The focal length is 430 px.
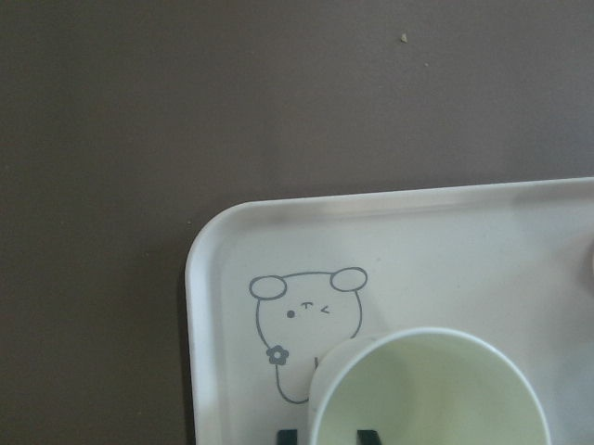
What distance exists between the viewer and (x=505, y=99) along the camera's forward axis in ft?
0.798

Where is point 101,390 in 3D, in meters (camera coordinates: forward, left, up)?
(0.202, 0.092, -0.078)

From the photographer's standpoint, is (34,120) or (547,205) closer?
(34,120)

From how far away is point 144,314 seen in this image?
0.682 ft

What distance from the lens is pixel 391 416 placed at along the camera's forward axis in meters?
0.210

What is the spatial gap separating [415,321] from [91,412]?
16.2 centimetres

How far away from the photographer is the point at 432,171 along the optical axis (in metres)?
0.234

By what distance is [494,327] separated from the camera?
22.6cm

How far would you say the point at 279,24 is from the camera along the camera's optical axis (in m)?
0.233

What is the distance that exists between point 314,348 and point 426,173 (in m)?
0.110

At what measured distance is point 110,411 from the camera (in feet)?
0.661

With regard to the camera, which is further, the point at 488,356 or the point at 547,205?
the point at 547,205

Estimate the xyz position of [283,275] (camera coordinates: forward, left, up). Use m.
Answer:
(0.216, 0.007, -0.025)

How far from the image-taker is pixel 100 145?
215mm

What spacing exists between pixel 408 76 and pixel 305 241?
10.8cm

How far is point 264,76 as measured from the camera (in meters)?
0.228

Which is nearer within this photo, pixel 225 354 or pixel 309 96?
pixel 225 354

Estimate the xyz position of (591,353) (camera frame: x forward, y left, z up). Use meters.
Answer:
(0.231, -0.158, -0.069)

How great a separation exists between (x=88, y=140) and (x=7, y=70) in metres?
0.053

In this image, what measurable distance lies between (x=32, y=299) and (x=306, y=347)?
0.132m

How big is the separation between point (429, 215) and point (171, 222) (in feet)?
0.437
